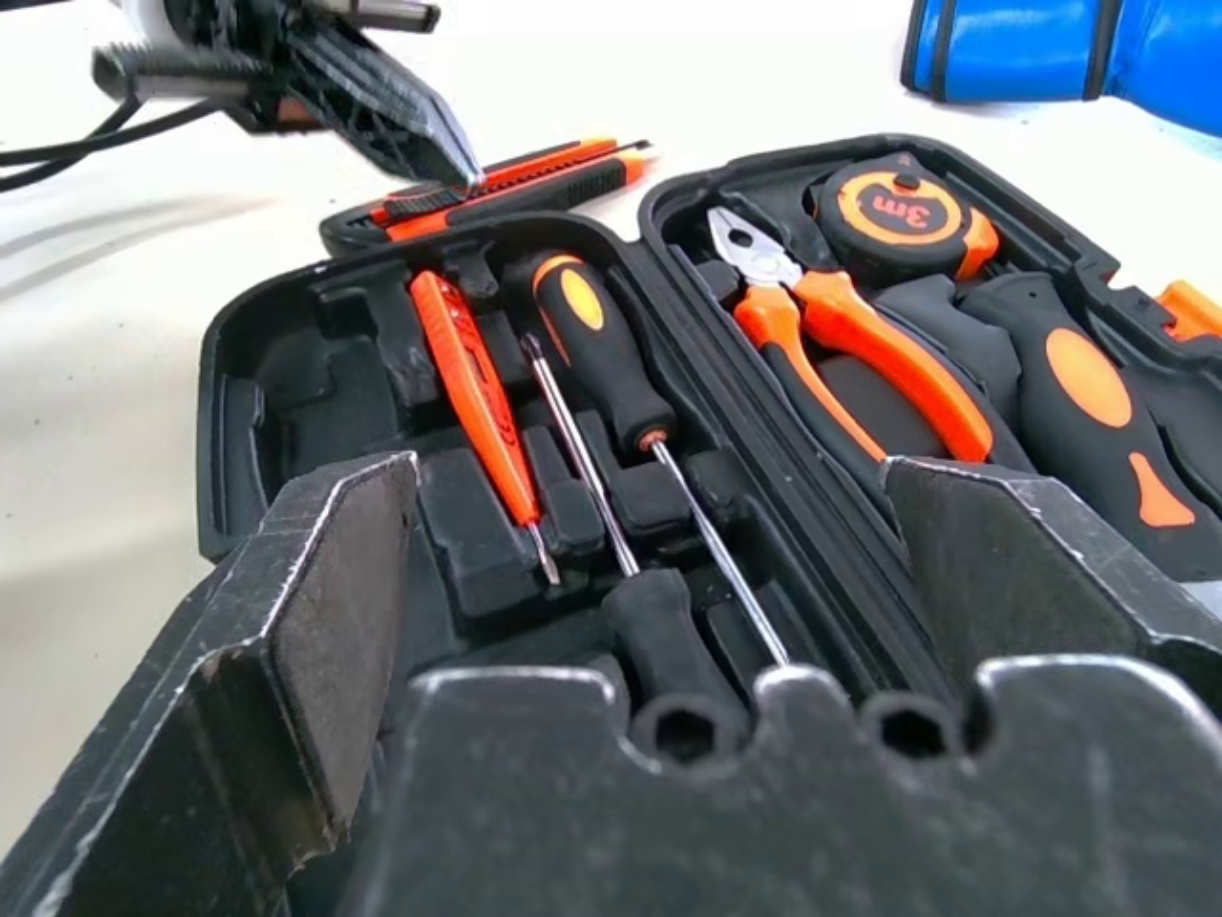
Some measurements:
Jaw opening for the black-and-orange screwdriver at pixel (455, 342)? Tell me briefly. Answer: Probably around 1.2 centimetres.
